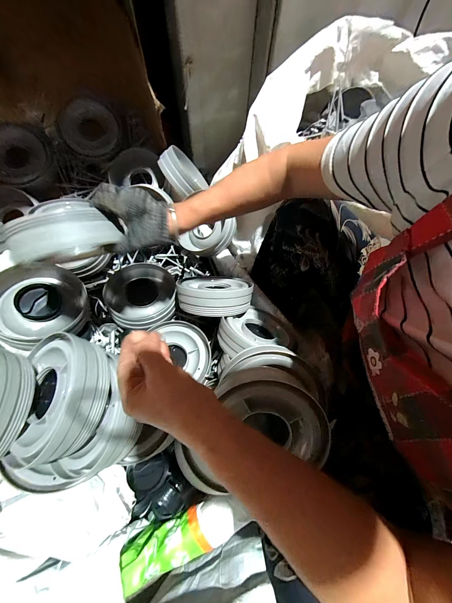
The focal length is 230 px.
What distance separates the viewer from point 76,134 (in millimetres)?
630

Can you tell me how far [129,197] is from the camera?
320 millimetres

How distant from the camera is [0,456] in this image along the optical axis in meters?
0.275

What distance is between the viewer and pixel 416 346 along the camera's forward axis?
0.209m

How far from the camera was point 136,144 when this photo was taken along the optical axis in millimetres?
713

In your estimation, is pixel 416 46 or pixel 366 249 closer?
pixel 366 249

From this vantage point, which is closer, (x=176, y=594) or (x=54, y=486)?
(x=54, y=486)

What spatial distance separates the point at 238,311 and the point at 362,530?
0.319 m

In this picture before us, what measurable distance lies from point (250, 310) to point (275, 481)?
344 millimetres

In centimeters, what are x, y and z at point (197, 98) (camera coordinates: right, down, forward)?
(-9.9, -70.9, 79.3)

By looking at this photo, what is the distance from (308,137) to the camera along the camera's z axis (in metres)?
0.584

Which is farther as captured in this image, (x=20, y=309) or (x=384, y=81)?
(x=384, y=81)

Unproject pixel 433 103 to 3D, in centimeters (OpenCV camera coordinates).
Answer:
(15.3, -14.6, 16.7)

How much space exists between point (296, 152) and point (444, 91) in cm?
17.2

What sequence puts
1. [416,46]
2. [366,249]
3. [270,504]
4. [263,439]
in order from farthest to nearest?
[416,46], [366,249], [263,439], [270,504]

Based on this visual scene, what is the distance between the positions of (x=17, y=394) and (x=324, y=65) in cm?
81.6

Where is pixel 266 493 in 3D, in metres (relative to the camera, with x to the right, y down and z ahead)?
(0.033, 0.153, 0.182)

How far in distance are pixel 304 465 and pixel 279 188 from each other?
350 mm

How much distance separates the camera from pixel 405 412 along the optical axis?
219 millimetres

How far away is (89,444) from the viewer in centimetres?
29.7

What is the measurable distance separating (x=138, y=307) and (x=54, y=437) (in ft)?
0.984

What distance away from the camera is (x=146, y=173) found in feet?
2.196

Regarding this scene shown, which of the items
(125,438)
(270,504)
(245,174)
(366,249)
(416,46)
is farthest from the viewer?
(416,46)
